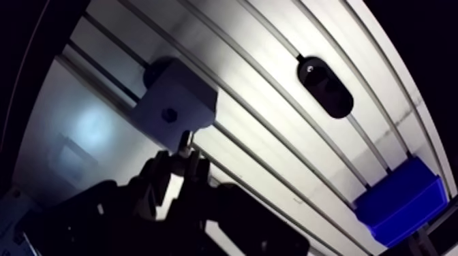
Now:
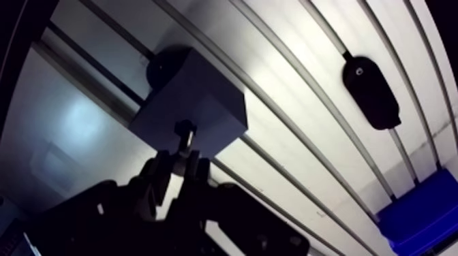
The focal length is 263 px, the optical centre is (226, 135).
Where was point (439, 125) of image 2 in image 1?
[400, 114]
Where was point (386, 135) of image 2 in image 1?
[347, 125]
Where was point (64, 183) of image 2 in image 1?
[76, 174]
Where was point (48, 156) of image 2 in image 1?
[64, 149]
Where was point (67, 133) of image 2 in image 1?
[81, 129]
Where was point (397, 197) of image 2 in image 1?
[371, 185]
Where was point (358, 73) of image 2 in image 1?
[309, 70]
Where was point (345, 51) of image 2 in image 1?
[298, 54]
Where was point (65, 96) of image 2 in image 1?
[81, 98]
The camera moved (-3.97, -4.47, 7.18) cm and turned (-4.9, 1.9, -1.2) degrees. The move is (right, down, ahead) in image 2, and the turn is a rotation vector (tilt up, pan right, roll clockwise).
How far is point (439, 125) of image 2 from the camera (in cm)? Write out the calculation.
In image 1: (400, 114)
Lens distortion: too large to triangulate
Estimated depth ≈ 28.8 cm
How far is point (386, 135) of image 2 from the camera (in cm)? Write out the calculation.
In image 1: (347, 125)
Lens distortion: too large to triangulate
Estimated depth ≈ 30.0 cm
